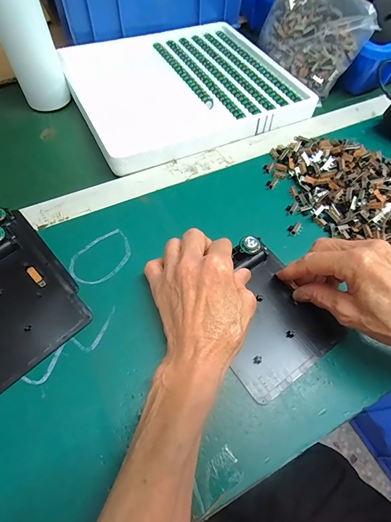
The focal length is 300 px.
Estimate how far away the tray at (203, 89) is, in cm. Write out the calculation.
Opposite edges: (105, 160), (317, 95)
True size ≈ 34.7 cm
Size in pixels = √((317 − 105)² + (160 − 95)²) = 222 px
Depth = focal length × true size ÷ size in pixels = 300 × 34.7 ÷ 222 = 46.9 cm
